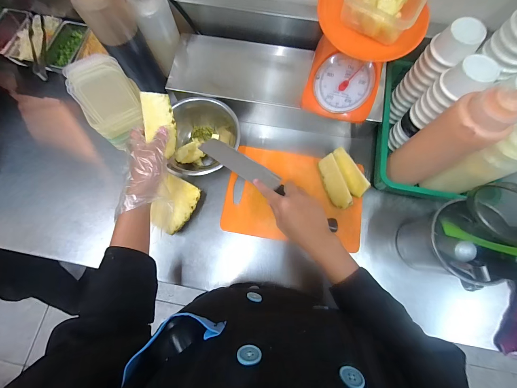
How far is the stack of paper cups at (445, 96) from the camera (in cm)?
45.6
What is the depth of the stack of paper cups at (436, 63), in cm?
46.5
